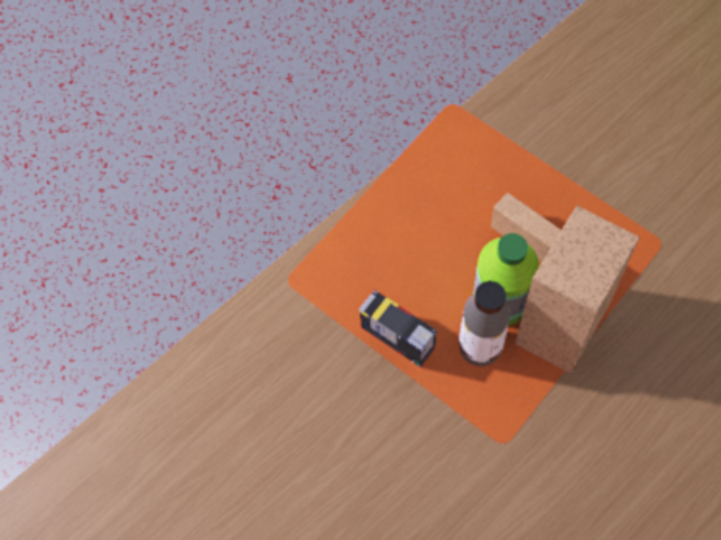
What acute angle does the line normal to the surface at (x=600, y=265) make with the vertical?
0°
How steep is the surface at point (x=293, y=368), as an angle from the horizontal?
0°
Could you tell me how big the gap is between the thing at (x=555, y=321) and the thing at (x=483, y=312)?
1.4 cm
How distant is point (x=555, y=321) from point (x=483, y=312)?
7.5 cm
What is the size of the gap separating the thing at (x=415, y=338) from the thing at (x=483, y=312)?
2.6 cm
